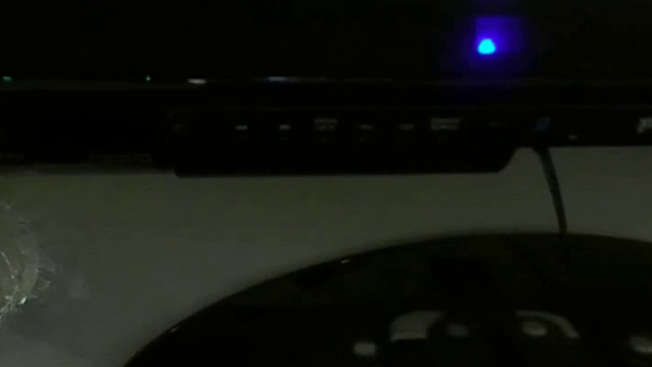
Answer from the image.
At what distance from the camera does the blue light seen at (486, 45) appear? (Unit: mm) Estimated at 226 millimeters.
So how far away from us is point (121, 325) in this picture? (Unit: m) Its depth is about 0.325 meters.
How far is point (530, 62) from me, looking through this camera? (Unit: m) Roughly 0.222 meters from the viewpoint.
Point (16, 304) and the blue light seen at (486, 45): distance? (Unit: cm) About 21.9 centimeters, straight-line.
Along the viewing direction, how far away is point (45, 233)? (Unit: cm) 30.6 centimeters, roughly.
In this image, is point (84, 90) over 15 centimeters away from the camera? Yes.
